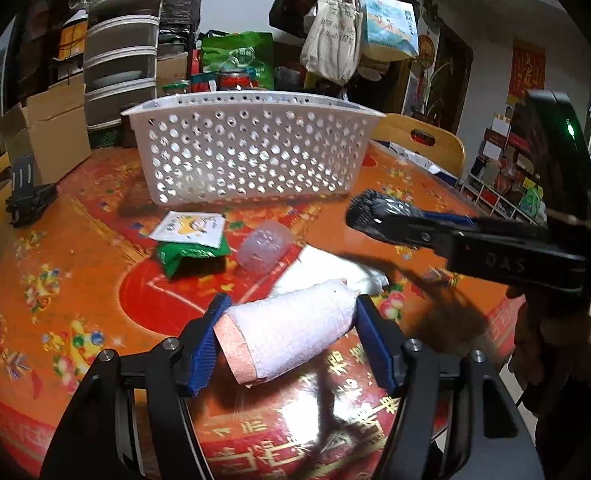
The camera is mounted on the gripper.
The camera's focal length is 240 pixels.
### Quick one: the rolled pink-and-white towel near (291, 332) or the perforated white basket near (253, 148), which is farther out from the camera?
The perforated white basket.

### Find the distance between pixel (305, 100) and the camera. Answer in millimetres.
413 mm.

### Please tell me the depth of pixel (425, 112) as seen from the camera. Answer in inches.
77.2 in.

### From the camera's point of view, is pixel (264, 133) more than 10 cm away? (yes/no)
Yes.

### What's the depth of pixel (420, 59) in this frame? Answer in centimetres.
166.9 cm.

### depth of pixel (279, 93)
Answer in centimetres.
39.0 cm.

